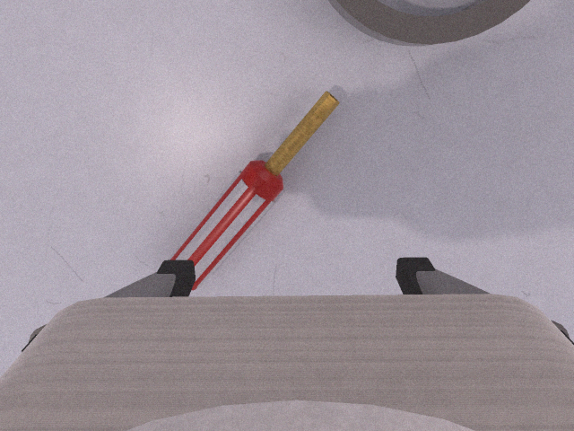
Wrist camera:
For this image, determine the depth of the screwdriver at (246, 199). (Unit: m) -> roughly 0.189 meters
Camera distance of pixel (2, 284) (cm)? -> roughly 23.6 centimeters
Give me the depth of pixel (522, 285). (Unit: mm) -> roughly 215 millimeters
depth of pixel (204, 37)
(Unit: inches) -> roughly 7.3 inches
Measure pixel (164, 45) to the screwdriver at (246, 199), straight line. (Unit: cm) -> roughly 7.6 centimeters
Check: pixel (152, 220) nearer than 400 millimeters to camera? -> yes
